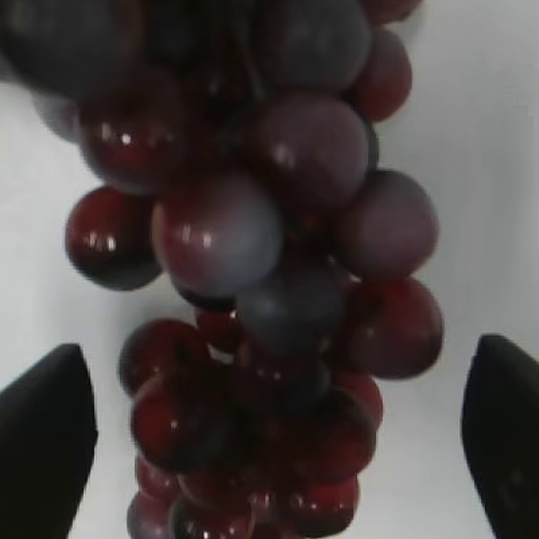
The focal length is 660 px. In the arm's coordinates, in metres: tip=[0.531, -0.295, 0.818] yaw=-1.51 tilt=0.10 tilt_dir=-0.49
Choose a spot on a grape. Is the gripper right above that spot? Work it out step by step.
Grape: at (313, 37)
Spot straight below the gripper: (285, 397)
Gap right in the image: about 0.004 m
Gap up in the image: about 0.063 m
Image right, in the arm's axes = (cos(yaw), sin(yaw)) = (cos(-1.51), sin(-1.51)) = (0.061, -0.998)
Image up, in the arm's axes = (-sin(yaw), cos(yaw)) = (0.998, 0.061)
Move = gap right * image right + gap up * image up = 0.004 * (0.061, -0.998) + 0.063 * (0.998, 0.061) = (0.063, 0.000) m
New position = tip + move = (0.531, -0.295) + (0.063, 0.000) = (0.594, -0.295) m
Distance to move = sqrt(0.063^2 + 0.000^2) = 0.063 m
Lined up (within 0.02 m)? 0.063 >= 0.02, so no
